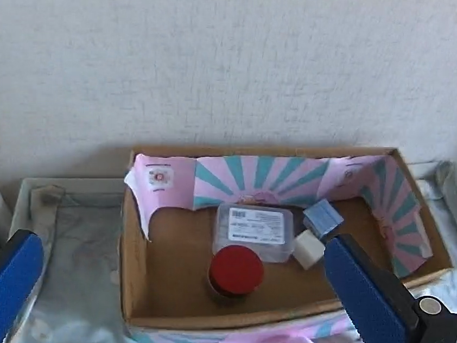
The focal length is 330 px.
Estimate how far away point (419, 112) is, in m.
0.335
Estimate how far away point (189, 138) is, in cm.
34.4
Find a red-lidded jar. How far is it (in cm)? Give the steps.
Position in the image: (237, 268)
Opposite edges: (210, 289), (258, 255)
Size in the image = √((258 - 210)² + (289 - 255)²) = 59 px
Real size ≈ 5.8 cm
Depth = focal length × real size / size in the image = 330 × 5.8 / 59 = 32.4 cm
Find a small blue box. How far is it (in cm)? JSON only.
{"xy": [321, 219], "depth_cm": 36.7}
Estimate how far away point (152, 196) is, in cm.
37.1
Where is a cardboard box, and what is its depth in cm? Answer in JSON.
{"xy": [164, 295], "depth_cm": 33.6}
